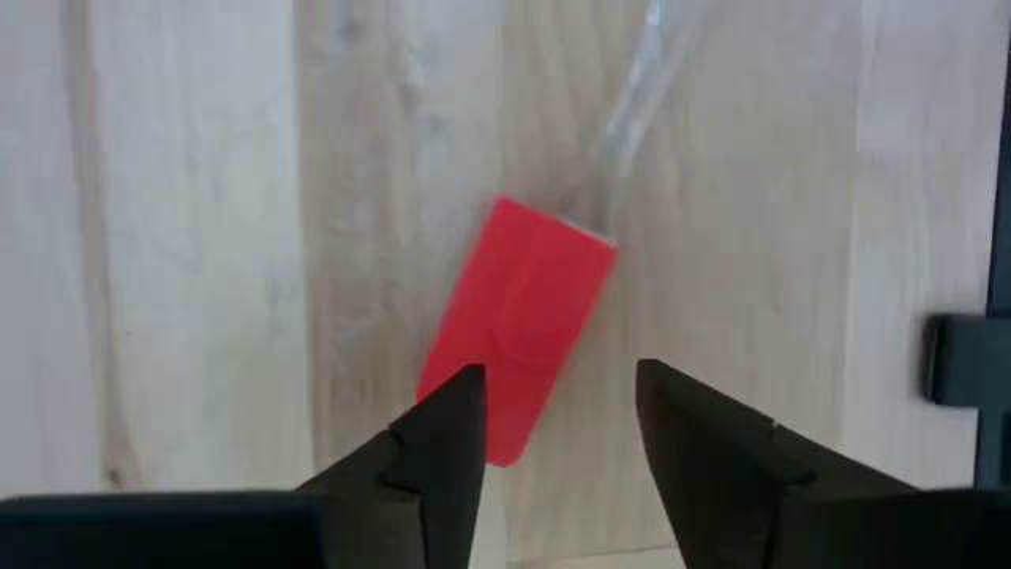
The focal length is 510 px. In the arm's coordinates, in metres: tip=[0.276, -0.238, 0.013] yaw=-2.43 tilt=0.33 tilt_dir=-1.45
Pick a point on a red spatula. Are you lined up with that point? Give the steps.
Red spatula: at (517, 323)
Where the gripper would land: (544, 367)
Error right in the image ≈ -0.006 m
Error up in the image ≈ 0.011 m
Image right, in the arm's axes = (cos(yaw), sin(yaw)) = (cos(-2.43), sin(-2.43)) = (-0.757, -0.653)
Image up, in the arm's axes = (-sin(yaw), cos(yaw)) = (0.653, -0.757)
Move = error right · image right + error up · image up = -0.006 · (-0.757, -0.653) + 0.011 · (0.653, -0.757) = (0.012, -0.004) m
Target = tip + move = (0.276, -0.238) + (0.012, -0.004) = (0.288, -0.242) m
Distance to move = √(0.012² + (-0.004)²) = 0.013 m
Lined up (within 0.02 m)? 0.013 < 0.02, so yes
